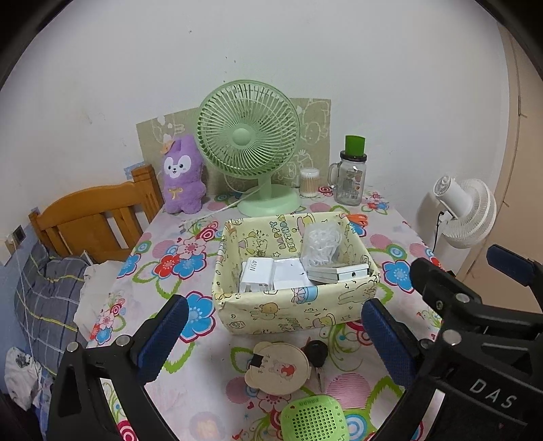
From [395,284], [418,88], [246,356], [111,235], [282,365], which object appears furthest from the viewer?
[111,235]

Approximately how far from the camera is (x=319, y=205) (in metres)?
0.55

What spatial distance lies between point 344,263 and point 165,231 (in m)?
0.44

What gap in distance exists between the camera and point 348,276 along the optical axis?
227mm

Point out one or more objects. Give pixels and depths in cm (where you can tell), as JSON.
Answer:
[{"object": "white charger", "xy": [256, 275], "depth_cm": 31.9}, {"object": "black key", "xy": [317, 353], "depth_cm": 24.0}, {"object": "round beige case", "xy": [277, 368], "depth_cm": 22.2}, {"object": "green fan", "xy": [248, 136], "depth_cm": 35.2}, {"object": "yellow fabric box", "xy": [292, 314], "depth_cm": 23.2}, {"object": "green perforated gadget", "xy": [314, 422]}]

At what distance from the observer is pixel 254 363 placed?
229 millimetres

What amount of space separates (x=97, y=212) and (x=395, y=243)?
98.2cm

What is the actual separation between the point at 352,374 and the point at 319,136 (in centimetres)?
59.4

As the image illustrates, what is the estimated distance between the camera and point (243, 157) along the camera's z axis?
386 millimetres

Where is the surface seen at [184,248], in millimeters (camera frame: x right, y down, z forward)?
(-199, 25, 436)

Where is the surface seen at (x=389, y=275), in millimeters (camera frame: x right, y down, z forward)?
(212, 70, 338)

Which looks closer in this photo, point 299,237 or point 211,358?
point 211,358

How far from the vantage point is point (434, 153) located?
58.4 cm

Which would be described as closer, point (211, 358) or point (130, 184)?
point (211, 358)

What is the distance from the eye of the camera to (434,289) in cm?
7.5

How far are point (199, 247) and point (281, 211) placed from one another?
0.22 meters

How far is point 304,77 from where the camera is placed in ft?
1.49

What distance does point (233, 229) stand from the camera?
0.33 meters
